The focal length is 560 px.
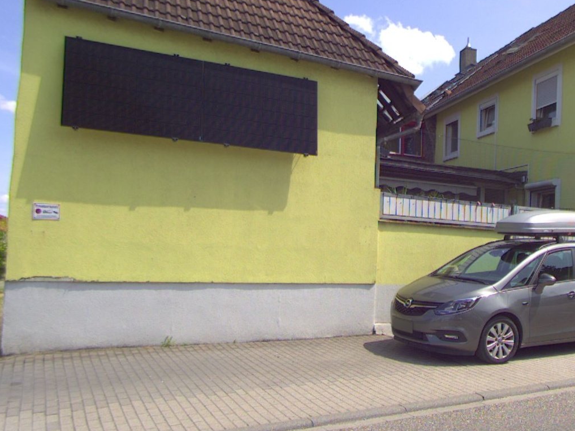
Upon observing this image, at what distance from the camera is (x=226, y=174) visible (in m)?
8.36

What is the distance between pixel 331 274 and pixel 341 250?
0.41m

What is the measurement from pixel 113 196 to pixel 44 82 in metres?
1.59

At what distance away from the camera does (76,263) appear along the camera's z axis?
7.68 metres

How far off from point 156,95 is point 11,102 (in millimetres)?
1710

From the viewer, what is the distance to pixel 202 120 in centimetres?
807

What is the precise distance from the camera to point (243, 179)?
842 cm

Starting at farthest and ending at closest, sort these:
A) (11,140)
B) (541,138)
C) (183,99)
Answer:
(541,138)
(183,99)
(11,140)

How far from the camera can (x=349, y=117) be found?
9.00 meters

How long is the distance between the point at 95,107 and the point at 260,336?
378 centimetres

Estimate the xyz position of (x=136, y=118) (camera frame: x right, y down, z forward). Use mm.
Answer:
(-1961, -1228, 7788)

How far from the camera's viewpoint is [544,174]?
13188mm

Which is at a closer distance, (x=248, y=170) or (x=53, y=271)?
(x=53, y=271)

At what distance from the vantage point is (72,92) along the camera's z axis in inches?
299

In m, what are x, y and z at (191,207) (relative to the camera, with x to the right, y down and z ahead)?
(-1.32, -0.10, 8.15)

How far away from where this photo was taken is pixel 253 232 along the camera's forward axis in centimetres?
841

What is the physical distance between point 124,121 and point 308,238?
3.04m

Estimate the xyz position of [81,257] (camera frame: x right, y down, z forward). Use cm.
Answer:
(-265, 54, 768)

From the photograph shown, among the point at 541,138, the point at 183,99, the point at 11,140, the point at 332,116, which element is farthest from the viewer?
the point at 541,138

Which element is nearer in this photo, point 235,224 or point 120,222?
point 120,222

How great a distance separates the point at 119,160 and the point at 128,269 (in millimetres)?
1420

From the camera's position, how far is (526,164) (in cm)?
1398

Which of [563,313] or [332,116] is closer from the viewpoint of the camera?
[563,313]
